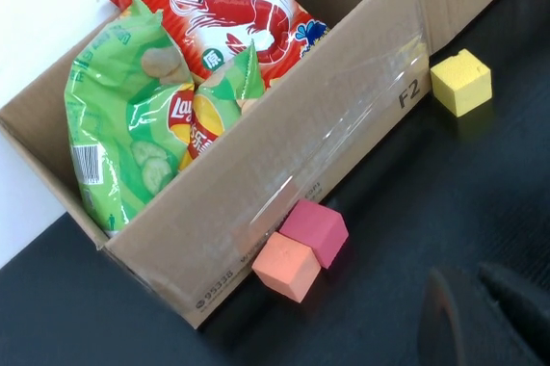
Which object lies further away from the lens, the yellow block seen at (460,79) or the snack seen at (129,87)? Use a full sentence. Measured from the camera, the farther of the yellow block seen at (460,79) and the snack seen at (129,87) is the yellow block.
